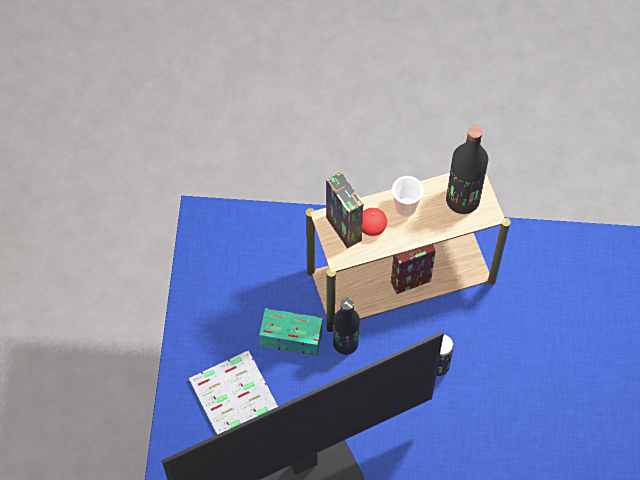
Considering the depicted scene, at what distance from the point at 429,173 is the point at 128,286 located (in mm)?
998

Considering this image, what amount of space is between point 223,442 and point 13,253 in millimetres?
1888

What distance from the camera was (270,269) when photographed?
3701mm

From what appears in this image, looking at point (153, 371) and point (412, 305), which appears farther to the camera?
point (153, 371)

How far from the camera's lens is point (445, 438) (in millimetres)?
3517

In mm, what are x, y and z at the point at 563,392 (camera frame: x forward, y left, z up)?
(3565, -561, -351)

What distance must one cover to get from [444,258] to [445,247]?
2.9 cm

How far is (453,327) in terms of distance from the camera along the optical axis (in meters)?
3.63

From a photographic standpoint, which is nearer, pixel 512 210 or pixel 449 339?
pixel 449 339

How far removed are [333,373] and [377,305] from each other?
0.20 m

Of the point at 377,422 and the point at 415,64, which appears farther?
the point at 415,64

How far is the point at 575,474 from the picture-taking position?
3.48 meters

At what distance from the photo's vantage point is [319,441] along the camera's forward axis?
130.09 inches

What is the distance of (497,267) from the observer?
11.794 ft

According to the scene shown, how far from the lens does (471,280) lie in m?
3.68

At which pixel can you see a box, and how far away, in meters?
[344, 210], 3.238 meters

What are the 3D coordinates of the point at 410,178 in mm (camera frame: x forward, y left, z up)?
(3360, -196, 133)

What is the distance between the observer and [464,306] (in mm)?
3659
